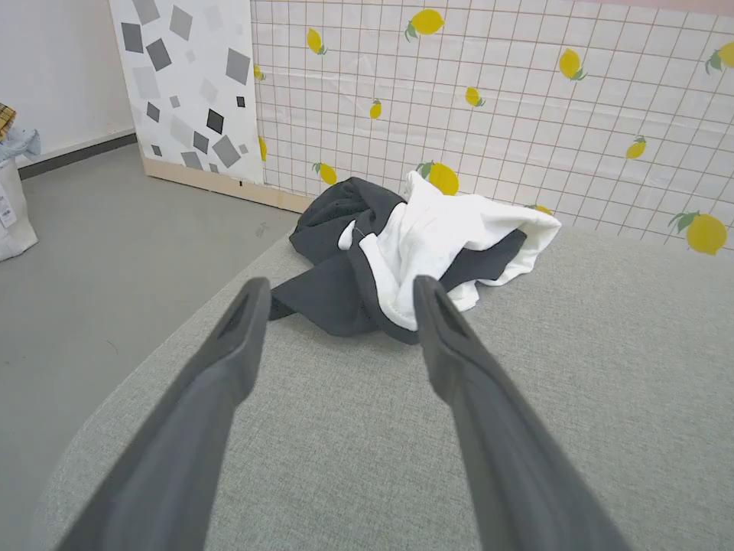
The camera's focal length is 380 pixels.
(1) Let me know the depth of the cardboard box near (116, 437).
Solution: Not in the image.
(2) How far is it from the surface at (631, 199) over to the surface at (291, 181)?
Solution: Around 89.5cm.
(3) whether the surface at (316, 456) is farther from the viewer than the surface at (587, 332)
Write 1 for yes and 0 for no.
Solution: 0
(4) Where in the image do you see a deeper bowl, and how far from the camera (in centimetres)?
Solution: Not in the image.
